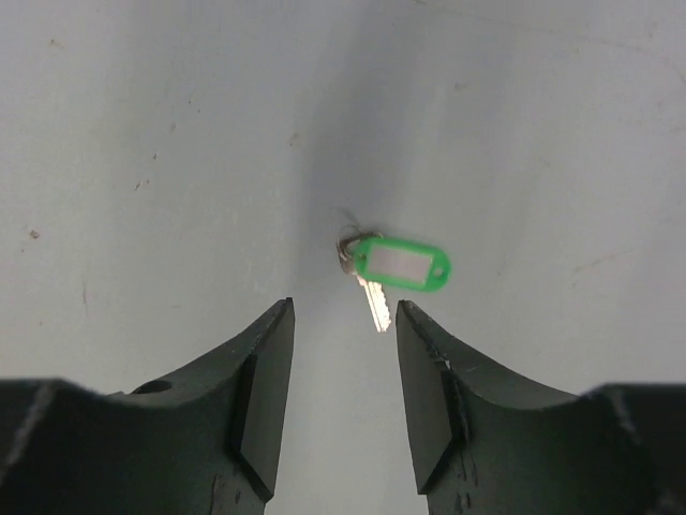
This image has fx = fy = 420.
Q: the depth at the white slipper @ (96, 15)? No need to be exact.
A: The camera can't see the white slipper from here.
Q: How far from the camera would you say the point at (203, 332) is? No need to be exact.
A: 0.22 m
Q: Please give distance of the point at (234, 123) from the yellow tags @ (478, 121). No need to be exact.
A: I don't see the yellow tags anywhere in the frame.
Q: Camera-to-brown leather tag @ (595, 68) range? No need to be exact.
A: I can't spot any brown leather tag.
